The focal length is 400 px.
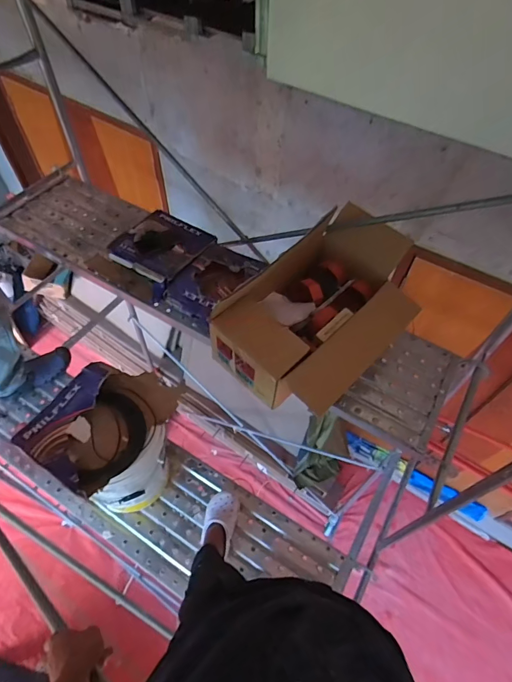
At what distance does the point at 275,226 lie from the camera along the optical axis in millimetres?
2431

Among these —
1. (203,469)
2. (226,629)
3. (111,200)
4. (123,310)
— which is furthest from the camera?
(123,310)

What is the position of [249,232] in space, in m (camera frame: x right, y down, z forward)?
(-0.041, -0.702, 2.593)

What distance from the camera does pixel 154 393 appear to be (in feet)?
3.696

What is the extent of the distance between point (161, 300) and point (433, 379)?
34.36 inches

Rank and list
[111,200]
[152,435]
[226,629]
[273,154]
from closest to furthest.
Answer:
[226,629] → [152,435] → [111,200] → [273,154]

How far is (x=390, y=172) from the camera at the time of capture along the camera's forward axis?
1.791 m

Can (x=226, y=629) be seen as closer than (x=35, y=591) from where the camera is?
Yes

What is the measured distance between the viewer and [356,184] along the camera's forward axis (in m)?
1.897

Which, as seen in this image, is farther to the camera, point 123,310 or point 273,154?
point 123,310

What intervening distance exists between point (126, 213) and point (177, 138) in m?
1.117

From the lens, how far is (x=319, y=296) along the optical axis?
122.7 centimetres

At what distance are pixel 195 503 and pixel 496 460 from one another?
113.6 centimetres

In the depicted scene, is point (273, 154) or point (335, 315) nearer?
point (335, 315)

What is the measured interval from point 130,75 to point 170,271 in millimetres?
1663

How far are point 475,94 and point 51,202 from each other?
4.841ft

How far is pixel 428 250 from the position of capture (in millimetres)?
2023

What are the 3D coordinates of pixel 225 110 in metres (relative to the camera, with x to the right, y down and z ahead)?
(-0.158, -1.191, 2.099)

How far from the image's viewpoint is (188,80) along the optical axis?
2.114 m

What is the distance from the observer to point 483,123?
1121 millimetres

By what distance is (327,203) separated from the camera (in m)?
2.087

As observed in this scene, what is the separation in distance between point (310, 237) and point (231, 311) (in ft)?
1.282

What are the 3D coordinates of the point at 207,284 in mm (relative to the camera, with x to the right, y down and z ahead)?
(-160, -187, 1324)
